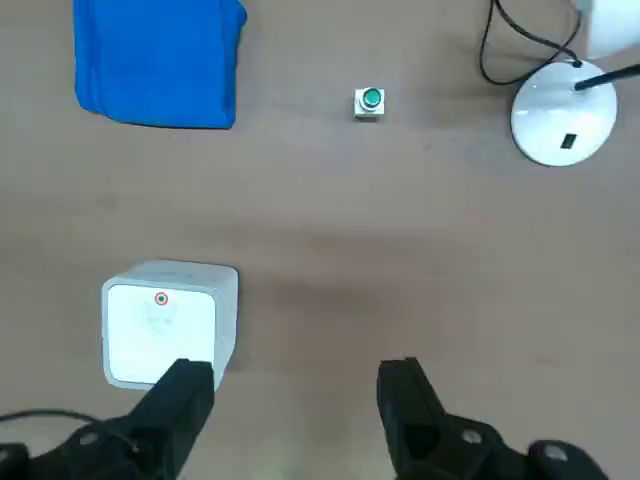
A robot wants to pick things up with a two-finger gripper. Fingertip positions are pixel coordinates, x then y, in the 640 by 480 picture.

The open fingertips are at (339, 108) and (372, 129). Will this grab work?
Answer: No

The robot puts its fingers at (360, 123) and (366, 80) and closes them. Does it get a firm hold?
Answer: Yes

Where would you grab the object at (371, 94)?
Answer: [[346, 99], [386, 106]]

